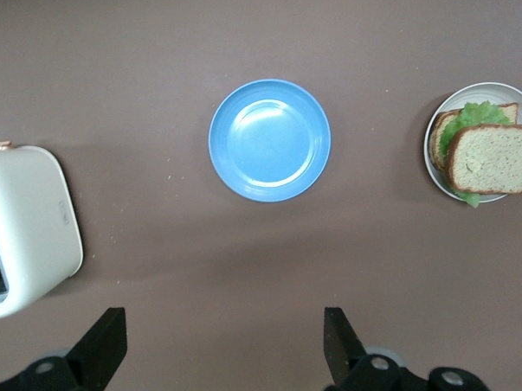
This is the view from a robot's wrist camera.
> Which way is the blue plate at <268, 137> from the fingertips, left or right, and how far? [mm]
Right 45 millimeters.
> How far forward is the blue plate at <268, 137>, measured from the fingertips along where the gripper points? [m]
0.410 meters.
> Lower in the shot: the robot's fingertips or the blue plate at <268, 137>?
The robot's fingertips.
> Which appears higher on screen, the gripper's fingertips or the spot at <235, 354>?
The gripper's fingertips.
